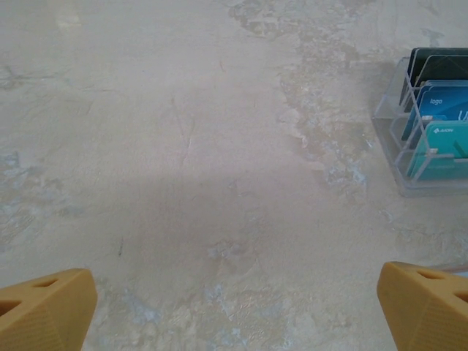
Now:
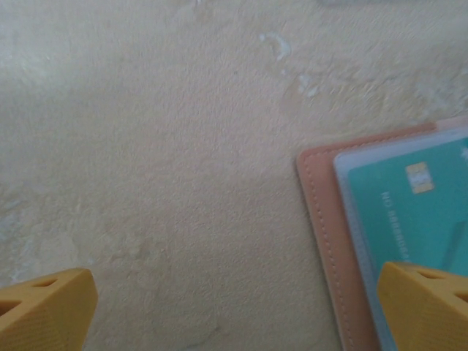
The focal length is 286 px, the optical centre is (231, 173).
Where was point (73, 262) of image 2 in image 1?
[313, 329]
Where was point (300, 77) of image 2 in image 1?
[401, 232]
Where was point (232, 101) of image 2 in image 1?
[373, 243]
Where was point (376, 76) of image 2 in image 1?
[435, 232]
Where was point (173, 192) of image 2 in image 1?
[356, 290]
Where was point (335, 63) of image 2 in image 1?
[415, 225]
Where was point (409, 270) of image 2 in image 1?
on the gripper
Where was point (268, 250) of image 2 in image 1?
hidden
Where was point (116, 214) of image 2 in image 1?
[330, 302]
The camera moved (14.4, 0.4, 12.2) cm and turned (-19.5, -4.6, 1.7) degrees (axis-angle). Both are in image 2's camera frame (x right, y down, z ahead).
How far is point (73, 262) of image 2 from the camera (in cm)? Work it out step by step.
Match in image 1: (313, 329)
Lens distortion: small
Corrected for the turn = (313, 329) rotated by (19.5, 4.6, -1.7) degrees = (331, 219)
Shift in x = 331 - 73 = 258 px
Pixels from centre = 331 - 231 = 100 px
Depth = (focal length * move right - pixels from centre * move ahead) / shift = (286 * 14.4 - 100 * 12.2) / 258 = (4118.4 - 1220) / 258 = 2898.4 / 258 = 11.2 cm
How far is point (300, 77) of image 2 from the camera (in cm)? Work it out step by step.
Match in image 1: (401, 232)
Lens distortion: small
Corrected for the turn = (401, 232) rotated by (19.5, 4.6, -1.7) degrees = (432, 128)
Shift in x = 432 - 300 = 132 px
Pixels from centre = 432 - 231 = 201 px
Depth = (focal length * move right - pixels from centre * move ahead) / shift = (286 * 14.4 - 201 * 12.2) / 132 = (4118.4 - 2452.2) / 132 = 1666.2 / 132 = 12.6 cm
